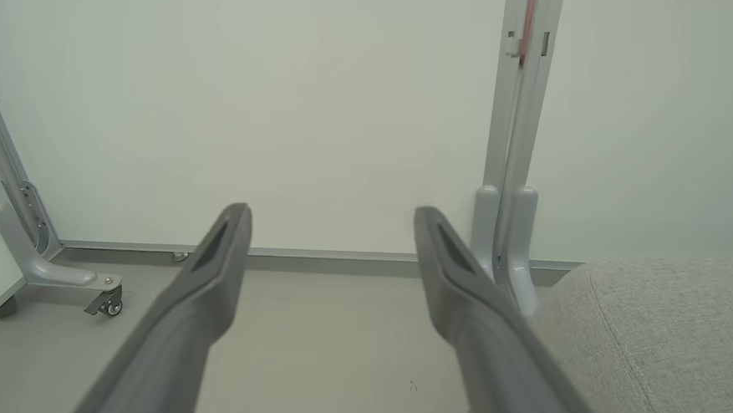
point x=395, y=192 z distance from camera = 0.782 m
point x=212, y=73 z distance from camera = 0.680 m
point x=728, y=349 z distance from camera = 0.317 m
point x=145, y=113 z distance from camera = 0.722 m
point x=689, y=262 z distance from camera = 0.412 m
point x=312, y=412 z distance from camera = 0.641 m
